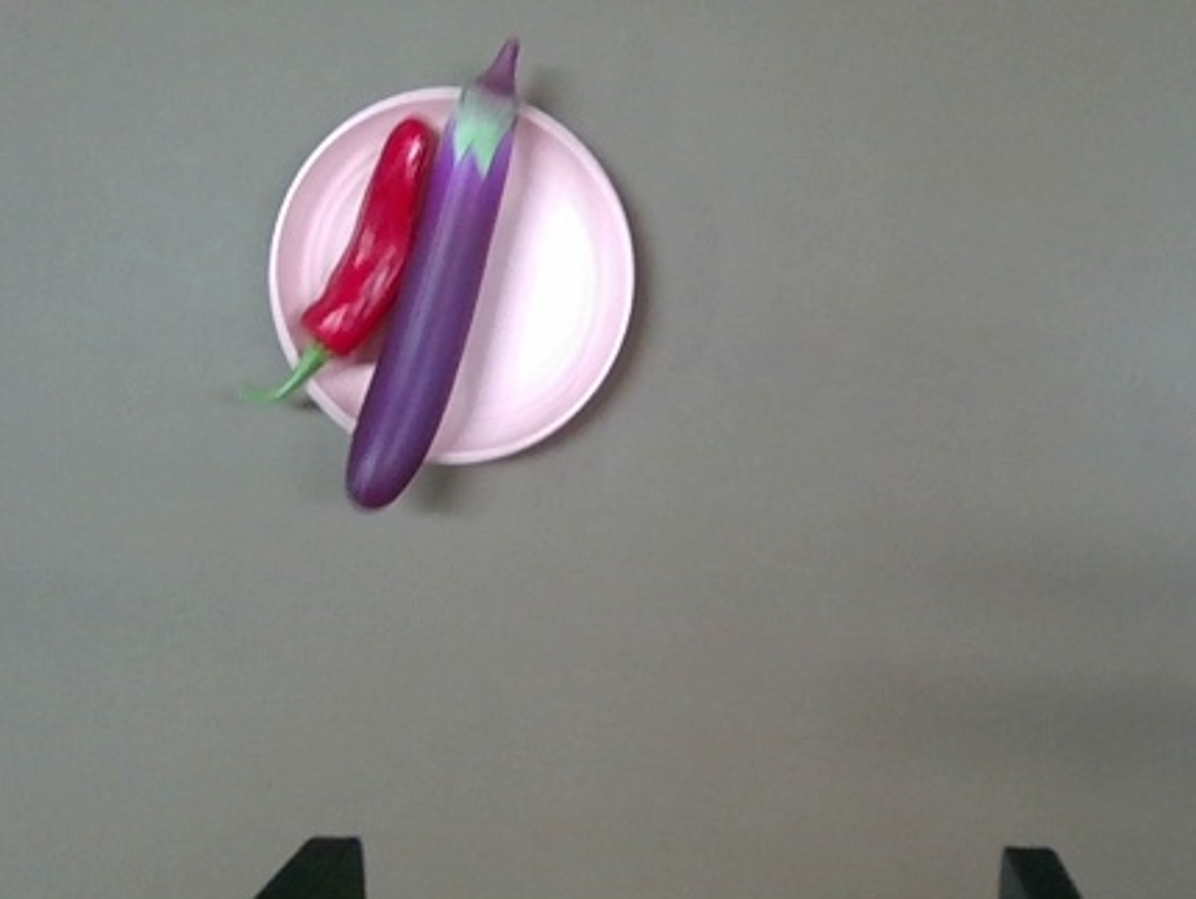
Which horizontal direction does the pepper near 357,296 take toward the pink plate near 554,307 in this image, right or left?
right

Is the width of the purple eggplant larger than 50 millimeters? True or false?
False.

